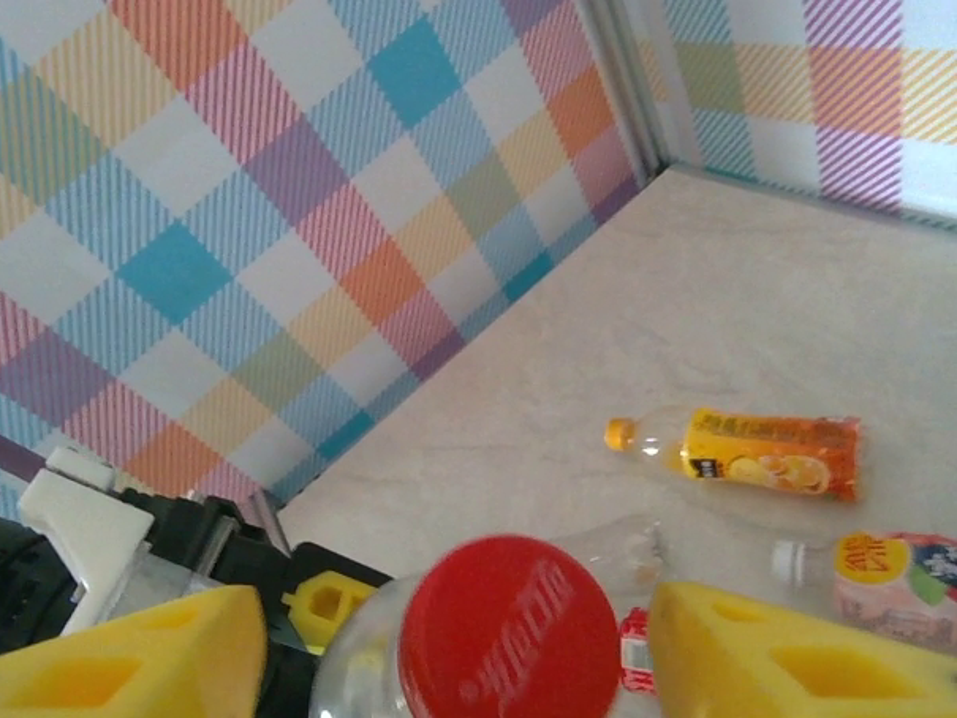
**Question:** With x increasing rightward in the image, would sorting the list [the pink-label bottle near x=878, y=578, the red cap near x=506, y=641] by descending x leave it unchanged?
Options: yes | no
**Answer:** yes

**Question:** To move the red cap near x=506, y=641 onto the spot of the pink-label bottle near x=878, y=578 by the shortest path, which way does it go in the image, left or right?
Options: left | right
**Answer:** right

